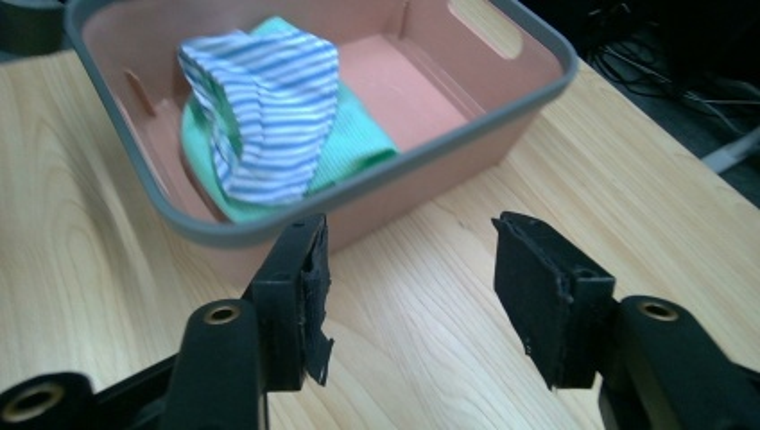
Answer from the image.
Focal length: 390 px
Does the blue-and-white striped cloth at pixel (262, 77) have a width above 4cm? (yes/no)
=> yes
In the wrist camera image, which vertical direction is the blue-and-white striped cloth at pixel (262, 77) from the green cloth at pixel (359, 147)? Reply with down or up.
=> up
Would the blue-and-white striped cloth at pixel (262, 77) have to shift to the right or to the left to be centred horizontally in the shot?
=> right
